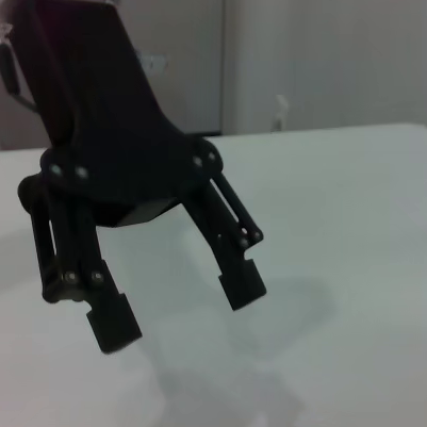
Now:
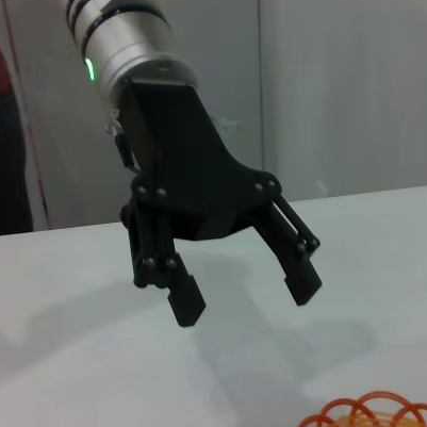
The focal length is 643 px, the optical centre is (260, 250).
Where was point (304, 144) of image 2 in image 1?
[267, 51]
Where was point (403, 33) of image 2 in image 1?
out of view
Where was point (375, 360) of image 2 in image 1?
[319, 351]
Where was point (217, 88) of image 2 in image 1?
out of view
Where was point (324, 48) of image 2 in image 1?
out of view
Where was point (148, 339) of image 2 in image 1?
[48, 312]
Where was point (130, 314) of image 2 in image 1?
[30, 277]
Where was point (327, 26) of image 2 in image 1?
out of view
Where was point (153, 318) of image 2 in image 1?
hidden
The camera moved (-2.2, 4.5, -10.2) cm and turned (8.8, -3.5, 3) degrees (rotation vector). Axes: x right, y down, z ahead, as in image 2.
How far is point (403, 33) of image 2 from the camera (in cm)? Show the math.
Same point in image 1: out of view, so can't triangulate
Depth by eye: about 111.5 cm
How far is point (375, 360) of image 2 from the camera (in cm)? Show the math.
Same point in image 1: (319, 351)
Lens distortion: small
With the camera's turn undone = (319, 351) rotated by (-8.8, 3.5, -3) degrees = (370, 452)
Shift in y = 452 - 360 = 92 px
Pixels from centre = 452 - 250 = 202 px
Depth = (focal length * move down - pixels from centre * move ahead) / shift = (643 * 4.5 - 202 * (-10.2)) / 92 = (2893.5 - (-2060.4)) / 92 = 4953.9 / 92 = 53.8 cm
